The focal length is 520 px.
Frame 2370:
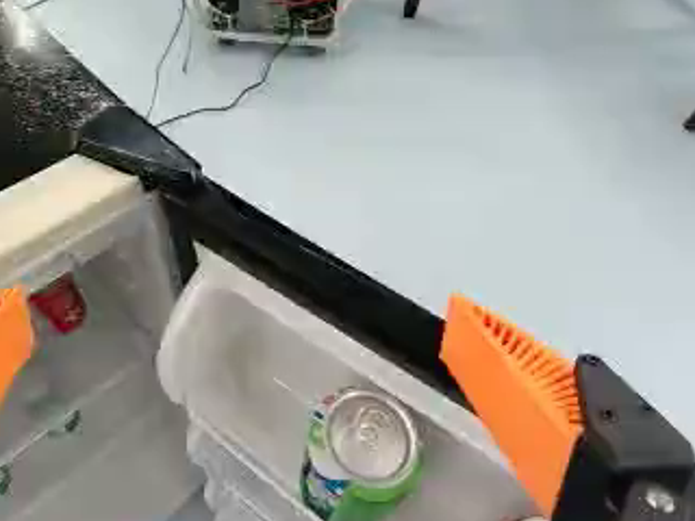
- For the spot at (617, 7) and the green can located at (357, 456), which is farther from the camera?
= spot at (617, 7)
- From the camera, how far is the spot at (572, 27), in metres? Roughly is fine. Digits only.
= 2.0
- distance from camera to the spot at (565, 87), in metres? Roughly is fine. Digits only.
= 1.8
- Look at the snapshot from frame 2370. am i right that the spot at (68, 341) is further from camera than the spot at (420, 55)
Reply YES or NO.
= NO
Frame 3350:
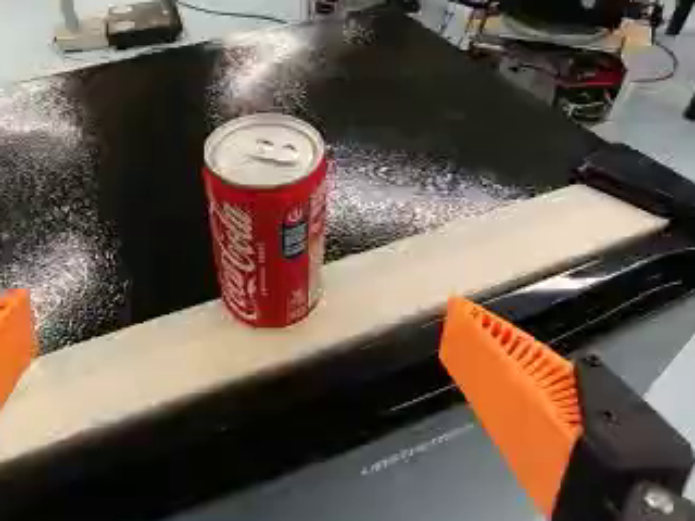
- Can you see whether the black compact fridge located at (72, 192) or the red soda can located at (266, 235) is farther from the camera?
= black compact fridge
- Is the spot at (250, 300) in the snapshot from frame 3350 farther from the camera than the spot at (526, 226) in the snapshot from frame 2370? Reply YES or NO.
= NO
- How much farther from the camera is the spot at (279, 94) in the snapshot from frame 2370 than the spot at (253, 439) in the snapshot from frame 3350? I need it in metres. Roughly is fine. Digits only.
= 1.4
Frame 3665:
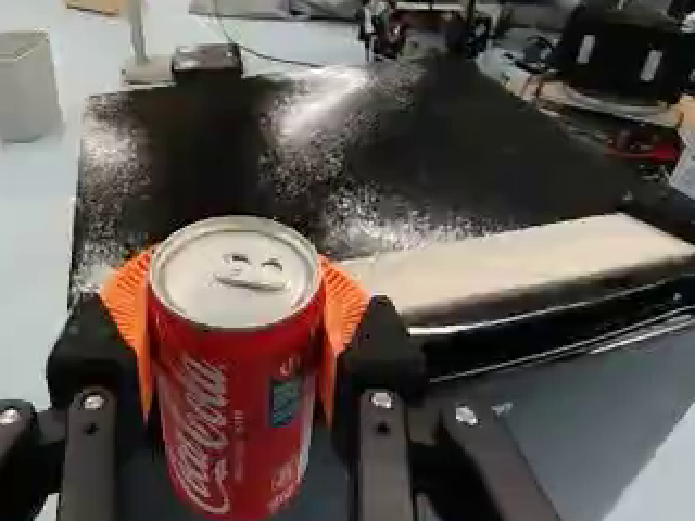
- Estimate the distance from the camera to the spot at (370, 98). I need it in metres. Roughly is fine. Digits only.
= 0.6
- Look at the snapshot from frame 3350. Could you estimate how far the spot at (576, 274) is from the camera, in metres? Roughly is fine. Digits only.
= 0.3
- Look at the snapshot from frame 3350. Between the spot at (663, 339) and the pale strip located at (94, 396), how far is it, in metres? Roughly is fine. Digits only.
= 0.4
